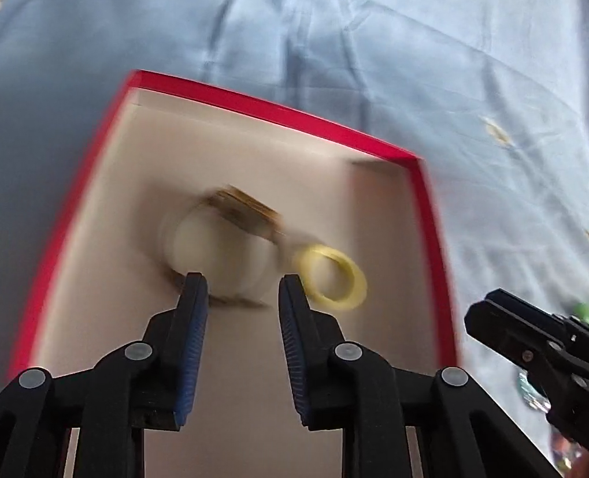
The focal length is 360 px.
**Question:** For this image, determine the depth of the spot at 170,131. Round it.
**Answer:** about 20 cm

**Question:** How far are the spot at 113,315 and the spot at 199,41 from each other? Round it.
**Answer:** about 25 cm

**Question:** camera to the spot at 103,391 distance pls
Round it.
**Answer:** about 6 cm

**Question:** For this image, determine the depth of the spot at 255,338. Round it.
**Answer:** about 17 cm

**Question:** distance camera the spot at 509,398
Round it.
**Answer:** about 21 cm

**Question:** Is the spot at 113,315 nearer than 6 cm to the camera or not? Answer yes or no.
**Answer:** no

